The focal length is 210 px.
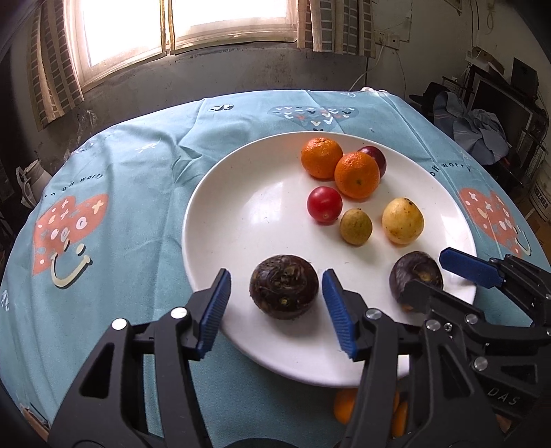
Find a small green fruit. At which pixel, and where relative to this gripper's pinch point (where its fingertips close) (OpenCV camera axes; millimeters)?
(355, 227), offset (62, -28, 24)

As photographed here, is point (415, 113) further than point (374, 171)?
Yes

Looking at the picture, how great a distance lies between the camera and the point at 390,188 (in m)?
0.213

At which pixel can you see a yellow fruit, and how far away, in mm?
(402, 221), 146 mm

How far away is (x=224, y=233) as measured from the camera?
16.7cm

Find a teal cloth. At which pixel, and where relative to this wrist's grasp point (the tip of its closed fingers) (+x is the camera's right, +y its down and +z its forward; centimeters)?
[114,165], offset (-23.8, -11.3, 10.7)

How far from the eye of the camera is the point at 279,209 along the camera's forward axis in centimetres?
19.2

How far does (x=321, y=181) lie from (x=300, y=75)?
0.861m

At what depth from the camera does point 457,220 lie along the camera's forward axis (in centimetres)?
15.1

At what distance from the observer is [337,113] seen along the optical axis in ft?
1.063

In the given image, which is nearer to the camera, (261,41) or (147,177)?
(147,177)

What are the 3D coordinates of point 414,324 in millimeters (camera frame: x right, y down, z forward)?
(101, 76, 115)

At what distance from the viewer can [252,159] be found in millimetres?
215

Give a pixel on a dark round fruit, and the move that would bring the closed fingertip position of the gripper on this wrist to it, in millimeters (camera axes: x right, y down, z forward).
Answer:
[284,291], offset (5, 7, -14)

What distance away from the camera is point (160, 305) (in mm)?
133

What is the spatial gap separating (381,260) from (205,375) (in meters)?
0.157

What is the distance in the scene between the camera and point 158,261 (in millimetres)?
156

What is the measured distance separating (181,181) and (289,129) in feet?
0.534

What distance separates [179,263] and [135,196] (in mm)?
111

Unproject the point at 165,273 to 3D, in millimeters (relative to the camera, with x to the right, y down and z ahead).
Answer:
(-89, 44, 150)

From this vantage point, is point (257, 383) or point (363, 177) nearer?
point (257, 383)

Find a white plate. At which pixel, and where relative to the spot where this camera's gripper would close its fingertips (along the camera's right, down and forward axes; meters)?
[241,193], offset (-0.032, -0.059, 0.066)

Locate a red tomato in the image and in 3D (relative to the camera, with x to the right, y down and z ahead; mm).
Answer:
(324, 203), at (40, -12, 168)
